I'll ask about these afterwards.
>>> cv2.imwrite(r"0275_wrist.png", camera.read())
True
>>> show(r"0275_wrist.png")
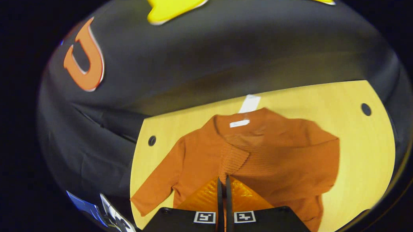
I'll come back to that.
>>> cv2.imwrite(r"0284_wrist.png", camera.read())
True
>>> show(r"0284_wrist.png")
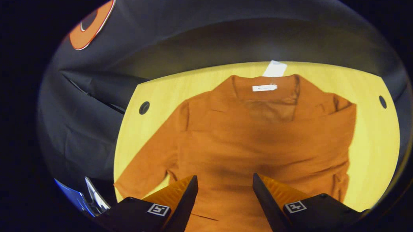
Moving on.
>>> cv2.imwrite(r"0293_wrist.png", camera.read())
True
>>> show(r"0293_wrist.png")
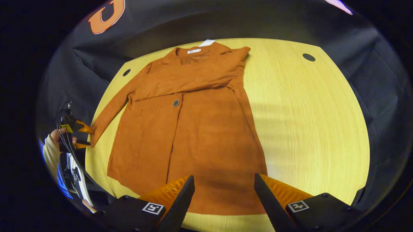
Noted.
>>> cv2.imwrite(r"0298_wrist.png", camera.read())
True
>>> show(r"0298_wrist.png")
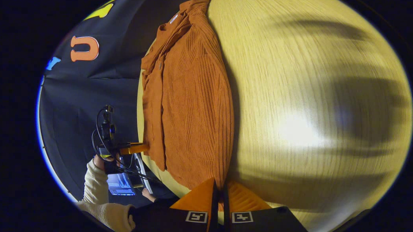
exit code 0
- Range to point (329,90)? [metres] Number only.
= 0.057
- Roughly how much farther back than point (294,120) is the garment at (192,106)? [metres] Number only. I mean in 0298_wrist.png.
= 0.094
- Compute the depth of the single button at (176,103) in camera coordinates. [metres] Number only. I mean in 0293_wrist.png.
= 0.328
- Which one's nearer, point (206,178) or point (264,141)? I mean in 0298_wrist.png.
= point (264,141)
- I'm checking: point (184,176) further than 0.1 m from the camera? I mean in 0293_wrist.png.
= yes
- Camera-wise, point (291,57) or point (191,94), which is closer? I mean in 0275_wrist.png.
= point (291,57)
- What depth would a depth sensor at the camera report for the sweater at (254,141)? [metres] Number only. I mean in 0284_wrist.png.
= 0.222
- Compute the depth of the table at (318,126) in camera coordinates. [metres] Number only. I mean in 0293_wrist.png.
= 0.212
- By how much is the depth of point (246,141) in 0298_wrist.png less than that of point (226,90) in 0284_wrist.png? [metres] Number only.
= 0.179
